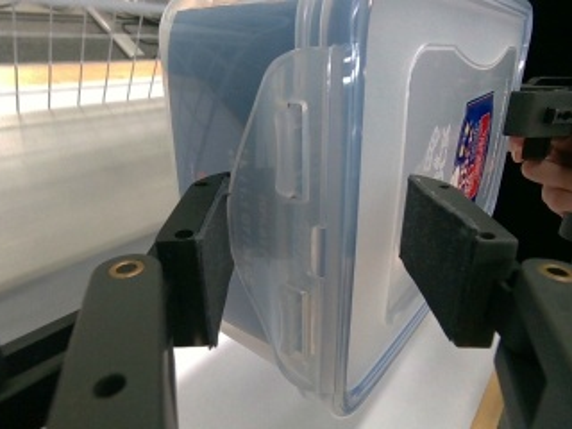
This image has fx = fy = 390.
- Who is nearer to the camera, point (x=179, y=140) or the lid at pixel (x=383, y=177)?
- the lid at pixel (x=383, y=177)
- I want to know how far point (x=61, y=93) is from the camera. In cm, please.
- 37.5 centimeters
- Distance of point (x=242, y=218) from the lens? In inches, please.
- 4.6 inches
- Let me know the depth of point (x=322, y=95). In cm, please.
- 9.0 centimeters
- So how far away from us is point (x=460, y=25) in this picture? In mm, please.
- 155 millimeters
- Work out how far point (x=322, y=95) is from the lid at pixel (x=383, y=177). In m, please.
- 0.040 meters
